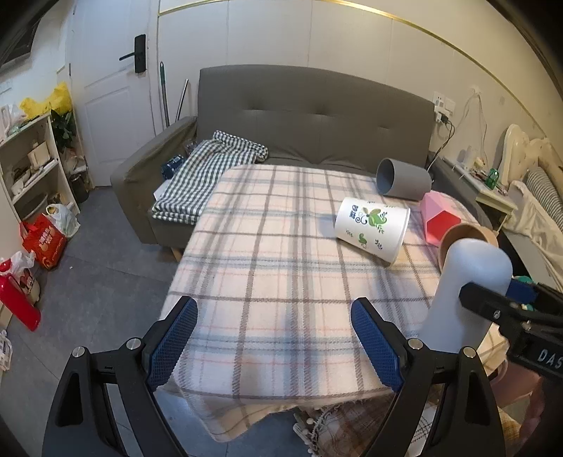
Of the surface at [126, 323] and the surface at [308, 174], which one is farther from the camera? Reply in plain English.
Of the surface at [308, 174] and the surface at [126, 323], the camera is farther from the surface at [126, 323].
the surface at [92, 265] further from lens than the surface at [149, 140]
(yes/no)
No.
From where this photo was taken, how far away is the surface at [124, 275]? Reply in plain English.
The depth of the surface at [124, 275] is 77.9 cm.
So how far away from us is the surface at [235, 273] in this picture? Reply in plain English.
The distance between the lens and the surface at [235, 273] is 21.8 cm.
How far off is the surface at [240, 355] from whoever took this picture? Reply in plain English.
The range from the camera to the surface at [240, 355] is 15.6 cm.
